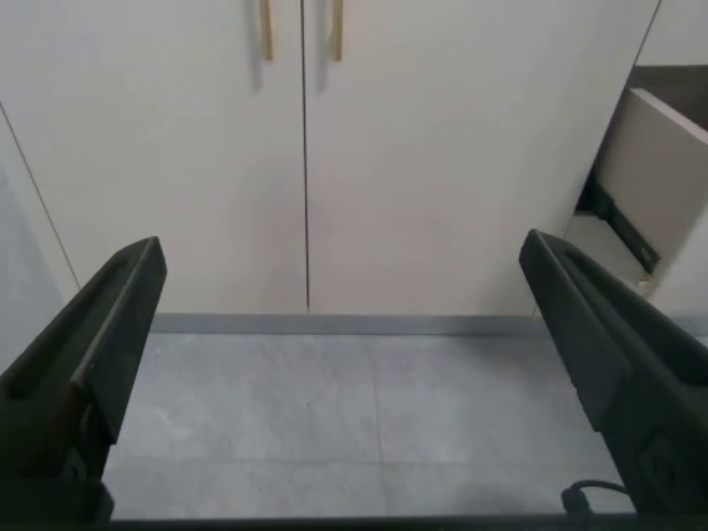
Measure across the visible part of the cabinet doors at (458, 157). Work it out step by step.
True span ≈ 40.0 cm
Opposite edges: (307, 157), (593, 157)
Apparent span = 593 − 307 = 286 px
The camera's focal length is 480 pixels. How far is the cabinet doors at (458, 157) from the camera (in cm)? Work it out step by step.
Depth = focal length × true span ÷ apparent span = 480 × 40.0 ÷ 286 = 67.1 cm
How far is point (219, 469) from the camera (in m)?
0.78
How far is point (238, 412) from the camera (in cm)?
86.5
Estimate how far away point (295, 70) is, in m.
0.58
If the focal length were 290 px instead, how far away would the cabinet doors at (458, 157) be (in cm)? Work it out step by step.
Depth = focal length × true span ÷ apparent span = 290 × 40.0 ÷ 286 = 40.6 cm
